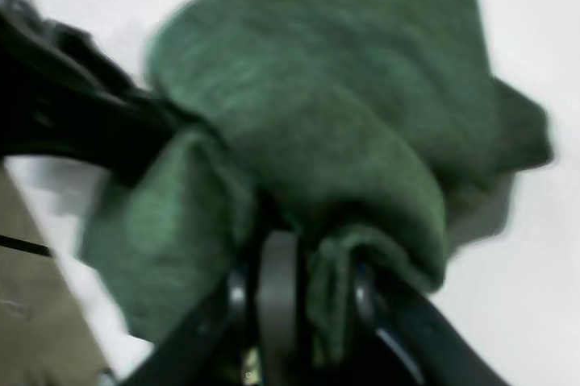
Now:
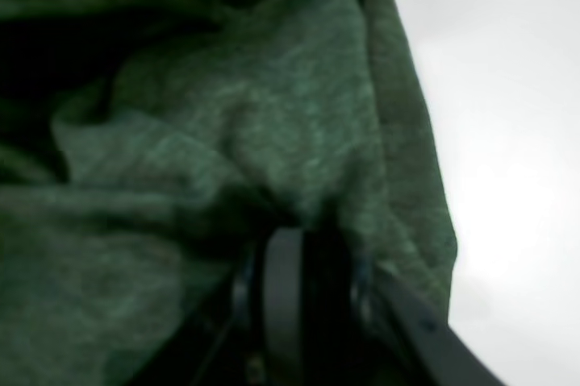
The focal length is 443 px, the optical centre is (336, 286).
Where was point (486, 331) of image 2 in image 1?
[550, 260]
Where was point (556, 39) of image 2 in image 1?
[569, 71]
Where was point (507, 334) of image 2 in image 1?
[567, 260]
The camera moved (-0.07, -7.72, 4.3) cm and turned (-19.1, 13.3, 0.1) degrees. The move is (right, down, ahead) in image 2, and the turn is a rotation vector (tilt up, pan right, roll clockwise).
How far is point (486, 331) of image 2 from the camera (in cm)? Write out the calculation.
Same point in image 1: (550, 260)
Lens distortion: small
Without the rotation = (550, 260) rotated by (19.1, -13.3, -0.1) degrees = (444, 111)
Shift in y = 111 − 331 = -220 px
Pixels from centre = 111 − 286 = -175 px
Depth = (focal length × move down − pixels from centre × move ahead) ÷ shift = (443 × (-7.72) − (-175) × 4.3) ÷ (-220) = (-3419.96 − (-752.5)) ÷ (-220) = -2667.46 ÷ (-220) = 12.1 cm
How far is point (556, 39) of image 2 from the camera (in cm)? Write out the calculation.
Same point in image 1: (569, 71)
Lens distortion: small
Without the rotation = (569, 71) rotated by (19.1, -13.3, -0.1) degrees = (489, -119)
Shift in y = -119 − 39 = -158 px
Pixels from centre = -119 − 286 = -405 px
Depth = (focal length × move down − pixels from centre × move ahead) ÷ shift = (443 × (-7.72) − (-405) × 4.3) ÷ (-158) = (-3419.96 − (-1741.5)) ÷ (-158) = -1678.46 ÷ (-158) = 10.6 cm
